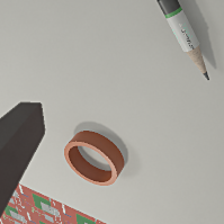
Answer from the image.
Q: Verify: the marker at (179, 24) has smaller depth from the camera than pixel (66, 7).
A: yes
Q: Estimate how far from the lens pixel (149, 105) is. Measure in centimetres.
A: 39.9 cm
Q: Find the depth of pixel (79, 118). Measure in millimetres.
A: 486 mm
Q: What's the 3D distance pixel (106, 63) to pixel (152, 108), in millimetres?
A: 80 mm
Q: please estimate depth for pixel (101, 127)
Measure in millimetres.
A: 473 mm
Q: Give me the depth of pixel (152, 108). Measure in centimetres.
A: 39.9 cm
